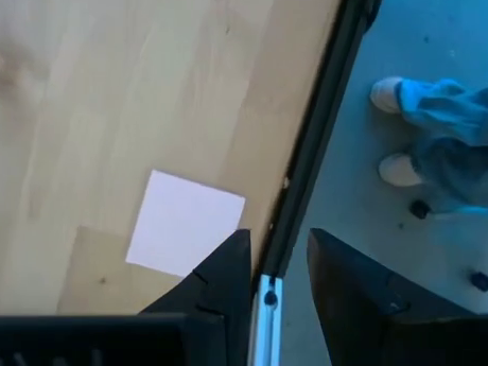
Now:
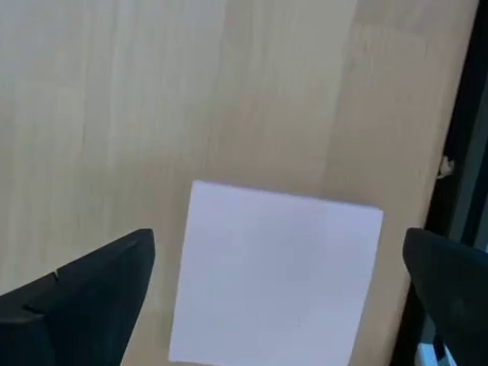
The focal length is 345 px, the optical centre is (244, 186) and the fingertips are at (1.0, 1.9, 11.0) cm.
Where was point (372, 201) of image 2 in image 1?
[242, 193]
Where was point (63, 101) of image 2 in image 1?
[95, 121]
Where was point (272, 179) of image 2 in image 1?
[192, 175]
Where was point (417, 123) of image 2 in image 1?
[271, 158]
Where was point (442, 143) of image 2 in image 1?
[285, 171]
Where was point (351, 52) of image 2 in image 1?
[239, 118]
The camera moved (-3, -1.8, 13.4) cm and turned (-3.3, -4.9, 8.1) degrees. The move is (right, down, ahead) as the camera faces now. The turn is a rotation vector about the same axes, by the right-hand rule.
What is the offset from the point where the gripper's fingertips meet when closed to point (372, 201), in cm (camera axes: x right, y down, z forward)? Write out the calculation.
Match in image 1: (242, 193)
Lens distortion: small
With the camera's turn undone = (242, 193) rotated by (3.3, 4.9, -8.1) degrees = (271, 171)
Disparity in x = 271 - 372 = -101 px
Pixels from centre = 271 - 244 = 27 px
Depth = (focal length * move right - pixels from centre * move ahead) / disparity = (345 * (-3) - 27 * 13.4) / (-101) = (-1035 - 361.8) / (-101) = -1396.8 / (-101) = 13.8 cm
Right of the camera = (x - centre x) * depth / focal length = (372 - 244) * 13.8 / 345 = 5.1 cm
Down from the camera = (y - centre y) * depth / focal length = (201 - 186) * 13.8 / 345 = 0.6 cm
From the fingertips = (right, down, depth) - fingertips = (5.1, 0.6, 13.8) - (1.0, 1.9, 11.0) = (4.1, -1.3, 2.8) cm
Is that point where the fingertips would close? no
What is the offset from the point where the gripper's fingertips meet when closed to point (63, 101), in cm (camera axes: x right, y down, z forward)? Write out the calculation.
Match in image 1: (95, 121)
Lens distortion: small
With the camera's turn undone = (95, 121) rotated by (3.3, 4.9, -8.1) degrees = (119, 122)
Disparity in x = 119 - 63 = 56 px
Pixels from centre = 119 - 244 = -125 px
Depth = (focal length * move right - pixels from centre * move ahead) / disparity = (345 * (-3) - (-125) * 13.4) / 56 = (-1035 - (-1675)) / 56 = 640 / 56 = 11.4 cm
Right of the camera ≈ -6.1 cm
Down from the camera ≈ -2.9 cm
From the fingertips = (right, down, depth) - fingertips = (-6.1, -2.9, 11.4) - (1.0, 1.9, 11.0) = (-7.1, -4.8, 0.4) cm
Is that point where the fingertips would close? no
